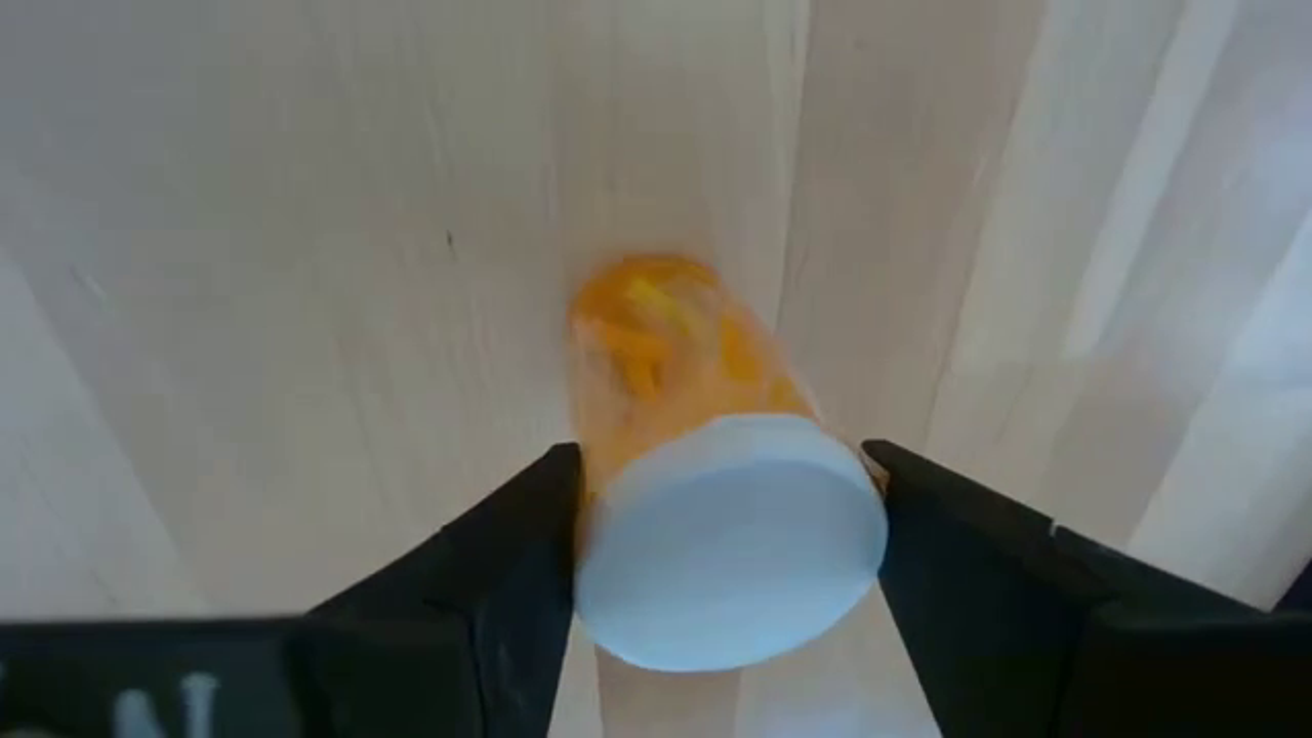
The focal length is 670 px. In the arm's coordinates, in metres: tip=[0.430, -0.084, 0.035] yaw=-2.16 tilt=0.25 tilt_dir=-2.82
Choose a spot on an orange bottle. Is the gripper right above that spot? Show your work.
Orange bottle: pixel (687, 413)
Going straight down, the gripper lands at: (720, 477)
Gap right in the picture ~ -0.008 m
Gap up in the picture ~ 0.019 m
Picture right, in the arm's axes = (cos(yaw), sin(yaw)) = (cos(-2.16), sin(-2.16)) = (-0.556, -0.831)
Picture up, in the arm's axes = (-sin(yaw), cos(yaw)) = (0.831, -0.556)
Move = gap right * picture right + gap up * picture up = -0.008 * (-0.556, -0.831) + 0.019 * (0.831, -0.556) = (0.020, -0.004) m
Goal = tip + move = (0.430, -0.084) + (0.020, -0.004) = (0.450, -0.088) m
Distance to move = sqrt(0.020**2 + (-0.004)**2) = 0.02040 m
Lined up (within 0.02 m)? 0.02040 >= 0.02, so no
